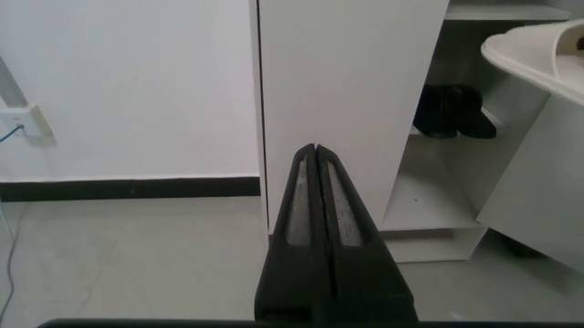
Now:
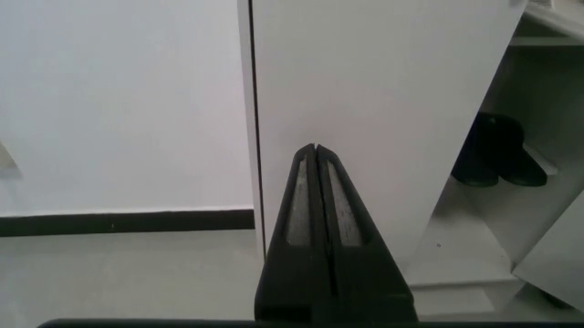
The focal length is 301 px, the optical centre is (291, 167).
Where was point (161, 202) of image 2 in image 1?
[177, 169]
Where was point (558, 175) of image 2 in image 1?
[508, 132]
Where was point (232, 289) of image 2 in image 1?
[239, 241]
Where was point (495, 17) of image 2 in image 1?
out of view
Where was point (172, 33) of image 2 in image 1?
[191, 17]
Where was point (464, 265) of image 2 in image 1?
[436, 213]
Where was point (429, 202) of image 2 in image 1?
[398, 147]
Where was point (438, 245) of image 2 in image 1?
[415, 199]
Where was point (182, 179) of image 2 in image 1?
[195, 147]
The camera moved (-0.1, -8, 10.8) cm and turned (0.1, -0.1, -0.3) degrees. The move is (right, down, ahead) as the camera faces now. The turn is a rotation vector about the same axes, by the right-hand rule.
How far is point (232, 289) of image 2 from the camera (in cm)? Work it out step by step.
Match in image 1: (239, 241)
Lens distortion: small
With the camera's turn undone = (239, 241) rotated by (-0.1, 0.1, 0.3) degrees = (239, 241)
Disparity in y = 241 − 289 = -48 px
Pixels from centre = 241 − 167 = 74 px
Depth = (focal length × move down − pixels from centre × move ahead) ÷ disparity = (301 × (-8) − 74 × 10.8) ÷ (-48) = (-2408 − 799.2) ÷ (-48) = -3207.2 ÷ (-48) = 66.8 cm
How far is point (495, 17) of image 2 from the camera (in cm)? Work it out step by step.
Match in image 1: out of view, so can't triangulate
Estimated depth ≈ 25.5 cm
